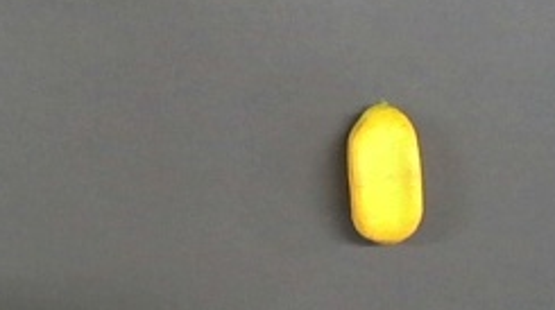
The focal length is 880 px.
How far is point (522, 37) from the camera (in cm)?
56.8
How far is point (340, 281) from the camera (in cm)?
58.8
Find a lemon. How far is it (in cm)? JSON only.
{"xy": [386, 173], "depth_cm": 53.1}
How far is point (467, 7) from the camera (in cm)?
56.4
